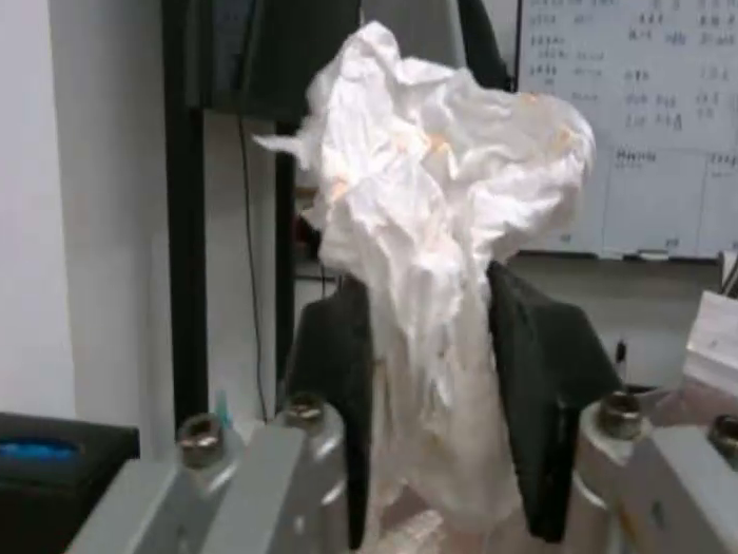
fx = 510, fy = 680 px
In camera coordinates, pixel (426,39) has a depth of 1.4m.
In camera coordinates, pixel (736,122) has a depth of 2.4m.
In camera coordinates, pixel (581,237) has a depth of 2.6m.
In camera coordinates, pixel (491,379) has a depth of 0.1m.
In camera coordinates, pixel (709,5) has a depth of 2.3m.
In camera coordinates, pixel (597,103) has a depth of 2.5m.
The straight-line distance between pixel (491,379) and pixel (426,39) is 1.3m.
